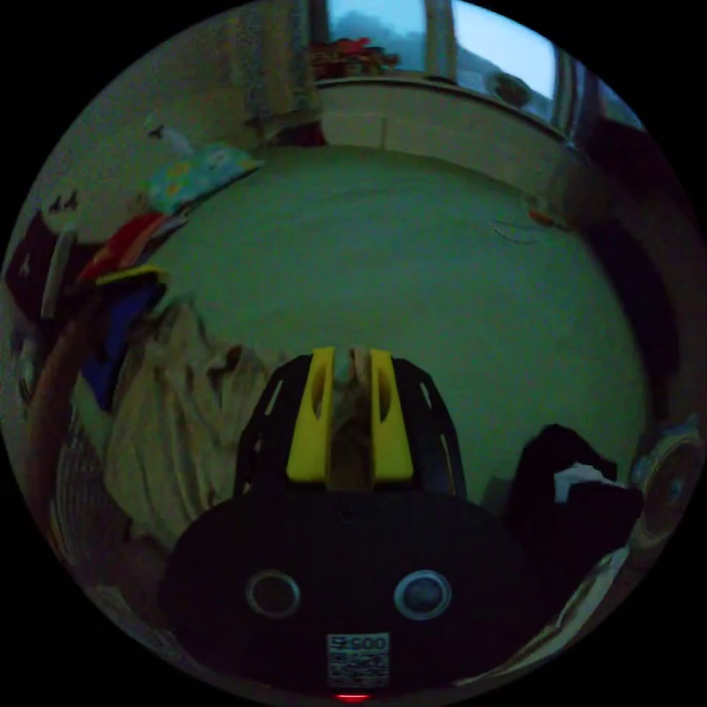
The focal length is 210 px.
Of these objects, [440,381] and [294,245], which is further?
[294,245]

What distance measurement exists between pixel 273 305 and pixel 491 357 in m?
0.463

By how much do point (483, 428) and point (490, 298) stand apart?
0.307 m

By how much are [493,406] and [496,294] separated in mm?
284

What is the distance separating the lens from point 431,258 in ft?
1.559

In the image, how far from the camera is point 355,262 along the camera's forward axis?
1.531ft

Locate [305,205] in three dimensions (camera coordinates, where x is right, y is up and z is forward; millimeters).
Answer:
(-183, 554, 610)

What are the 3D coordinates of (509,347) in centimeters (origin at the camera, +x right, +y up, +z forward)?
(32.4, 2.7, 36.7)

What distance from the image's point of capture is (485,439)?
297 mm

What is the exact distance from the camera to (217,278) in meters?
0.465

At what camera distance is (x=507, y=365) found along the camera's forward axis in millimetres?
351

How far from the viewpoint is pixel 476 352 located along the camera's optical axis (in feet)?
1.196

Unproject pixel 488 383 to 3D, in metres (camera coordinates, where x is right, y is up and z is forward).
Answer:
(0.247, -0.044, 0.338)

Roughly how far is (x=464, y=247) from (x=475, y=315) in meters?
0.259

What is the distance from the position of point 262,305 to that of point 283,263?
14.0 cm

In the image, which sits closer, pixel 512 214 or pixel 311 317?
pixel 311 317

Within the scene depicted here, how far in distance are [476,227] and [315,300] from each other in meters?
0.611

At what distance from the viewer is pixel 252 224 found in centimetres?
57.0

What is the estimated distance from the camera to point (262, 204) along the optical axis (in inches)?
25.22

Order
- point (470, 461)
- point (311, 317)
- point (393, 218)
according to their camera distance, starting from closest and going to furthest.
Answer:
point (470, 461) → point (311, 317) → point (393, 218)

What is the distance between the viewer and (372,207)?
592 mm

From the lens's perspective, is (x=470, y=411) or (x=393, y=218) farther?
(x=393, y=218)

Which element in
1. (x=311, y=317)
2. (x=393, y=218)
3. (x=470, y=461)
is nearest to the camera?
(x=470, y=461)
